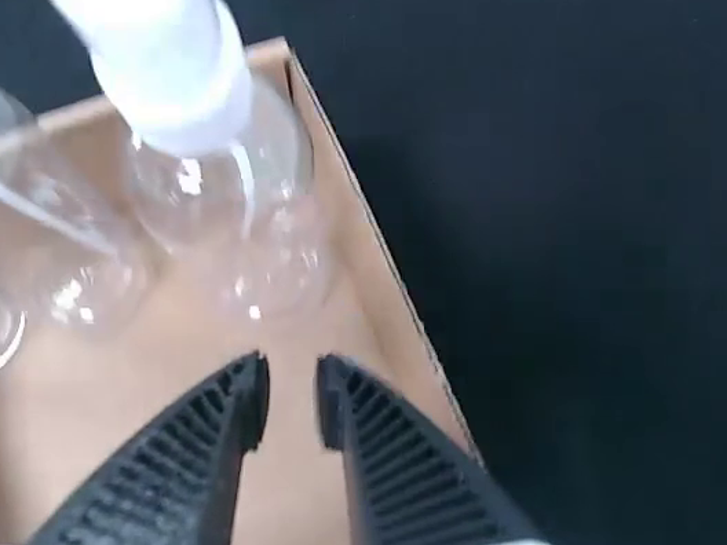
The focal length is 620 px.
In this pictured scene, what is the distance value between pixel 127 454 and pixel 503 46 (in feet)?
0.66

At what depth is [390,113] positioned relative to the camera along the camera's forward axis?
225mm

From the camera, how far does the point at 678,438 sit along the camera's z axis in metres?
0.20

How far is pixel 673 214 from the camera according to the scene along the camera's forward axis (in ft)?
0.73

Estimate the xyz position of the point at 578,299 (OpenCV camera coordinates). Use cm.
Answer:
(7.1, 0.9, 21.1)

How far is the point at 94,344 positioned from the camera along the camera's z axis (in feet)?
0.65

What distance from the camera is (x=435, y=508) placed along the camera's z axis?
3.58 inches

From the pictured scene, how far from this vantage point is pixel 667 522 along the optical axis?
193mm

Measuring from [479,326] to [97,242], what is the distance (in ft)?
0.42

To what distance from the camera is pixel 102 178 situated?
0.20m

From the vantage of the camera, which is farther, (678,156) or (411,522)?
(678,156)

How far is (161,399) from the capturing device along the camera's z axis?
0.641 feet

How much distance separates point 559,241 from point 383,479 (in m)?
0.14

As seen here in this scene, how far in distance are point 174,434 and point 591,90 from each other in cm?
19.8

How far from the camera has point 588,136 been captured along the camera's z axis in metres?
0.23

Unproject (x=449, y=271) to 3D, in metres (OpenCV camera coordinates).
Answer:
(0.029, 0.000, 0.211)

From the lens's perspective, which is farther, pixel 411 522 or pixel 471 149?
pixel 471 149

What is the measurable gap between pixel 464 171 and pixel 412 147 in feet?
0.07

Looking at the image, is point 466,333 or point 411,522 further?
point 466,333

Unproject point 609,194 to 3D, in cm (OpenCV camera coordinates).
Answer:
(8.5, -2.7, 22.3)

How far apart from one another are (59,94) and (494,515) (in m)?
0.21
